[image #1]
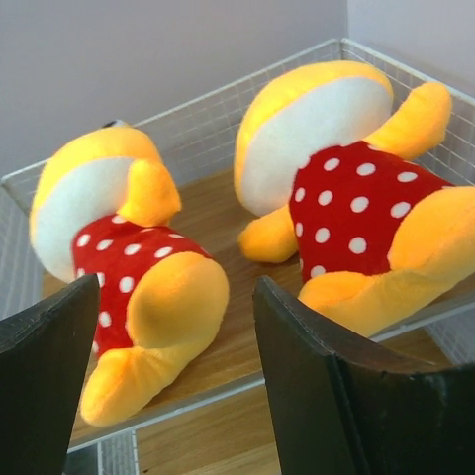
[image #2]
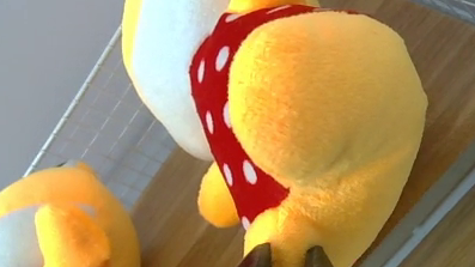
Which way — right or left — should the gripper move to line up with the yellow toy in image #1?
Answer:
right
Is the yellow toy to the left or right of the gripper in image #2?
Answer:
left
